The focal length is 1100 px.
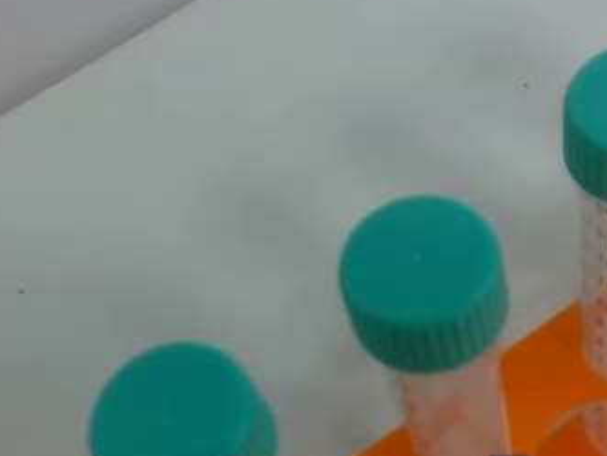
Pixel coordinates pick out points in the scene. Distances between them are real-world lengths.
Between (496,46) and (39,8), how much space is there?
12.7cm

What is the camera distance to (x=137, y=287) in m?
0.284

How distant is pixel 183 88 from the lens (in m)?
0.321

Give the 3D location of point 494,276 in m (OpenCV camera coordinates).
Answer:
(0.022, 0.005, 0.124)

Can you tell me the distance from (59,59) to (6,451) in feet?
0.397

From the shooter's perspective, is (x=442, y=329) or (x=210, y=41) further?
(x=210, y=41)

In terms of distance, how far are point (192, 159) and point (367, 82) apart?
0.053 metres

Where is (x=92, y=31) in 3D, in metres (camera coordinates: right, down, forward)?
(-0.061, -0.057, 0.328)

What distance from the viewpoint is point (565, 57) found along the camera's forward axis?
0.304m

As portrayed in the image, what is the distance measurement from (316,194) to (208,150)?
0.035 metres

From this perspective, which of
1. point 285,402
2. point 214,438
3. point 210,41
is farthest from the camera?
point 210,41

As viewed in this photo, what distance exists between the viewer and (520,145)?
0.950 feet

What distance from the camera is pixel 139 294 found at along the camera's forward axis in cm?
28.3

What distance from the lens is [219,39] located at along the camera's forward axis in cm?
32.9

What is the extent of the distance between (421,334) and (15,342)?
17.9 centimetres

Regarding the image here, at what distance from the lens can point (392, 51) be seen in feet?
1.039

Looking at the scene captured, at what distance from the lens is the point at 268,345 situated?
0.267m

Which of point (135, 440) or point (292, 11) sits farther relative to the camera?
point (292, 11)

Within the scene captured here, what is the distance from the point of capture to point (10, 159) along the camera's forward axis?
315 mm

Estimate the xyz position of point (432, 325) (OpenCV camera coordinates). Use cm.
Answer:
(1.4, 1.1, 12.3)

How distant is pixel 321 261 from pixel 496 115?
2.51 inches

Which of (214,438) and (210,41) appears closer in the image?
(214,438)

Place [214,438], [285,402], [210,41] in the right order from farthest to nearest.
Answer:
[210,41]
[285,402]
[214,438]
